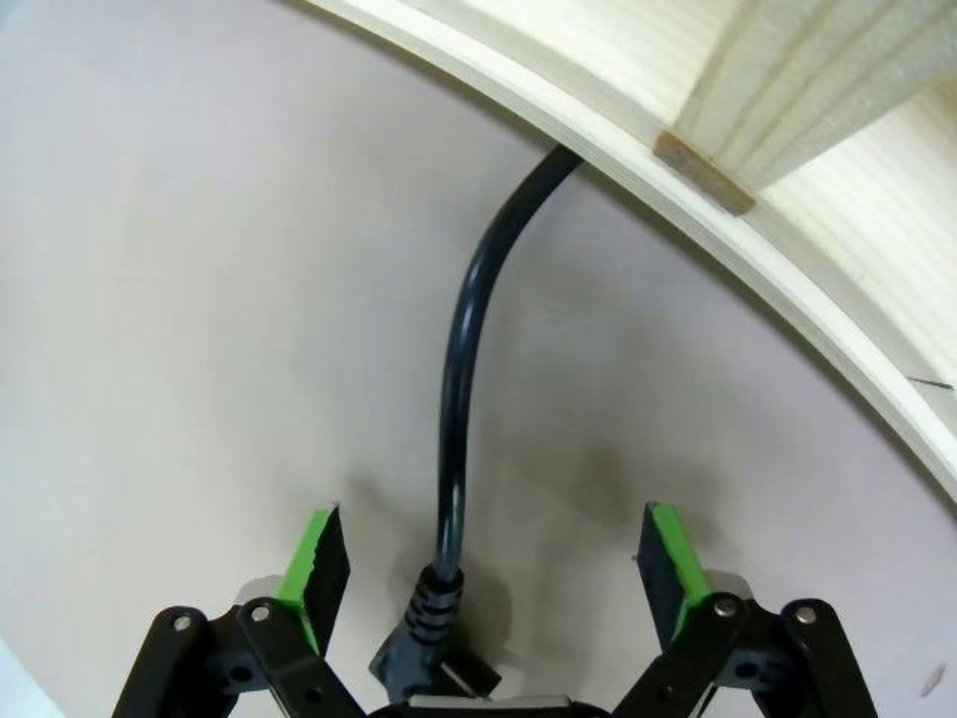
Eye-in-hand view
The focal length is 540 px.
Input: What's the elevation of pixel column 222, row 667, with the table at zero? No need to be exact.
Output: about 85 millimetres
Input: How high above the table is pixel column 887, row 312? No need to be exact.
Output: about 67 millimetres
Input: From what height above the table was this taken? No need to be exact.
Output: about 156 millimetres
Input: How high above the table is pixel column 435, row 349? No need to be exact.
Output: about 0 millimetres
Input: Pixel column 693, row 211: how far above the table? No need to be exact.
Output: about 51 millimetres
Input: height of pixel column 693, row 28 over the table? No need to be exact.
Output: about 66 millimetres
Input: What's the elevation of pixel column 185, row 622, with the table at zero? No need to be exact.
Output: about 86 millimetres
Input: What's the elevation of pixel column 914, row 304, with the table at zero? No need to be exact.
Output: about 68 millimetres
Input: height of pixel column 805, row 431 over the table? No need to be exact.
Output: about 0 millimetres
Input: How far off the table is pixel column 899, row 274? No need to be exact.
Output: about 68 millimetres
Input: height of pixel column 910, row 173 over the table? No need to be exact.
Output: about 68 millimetres
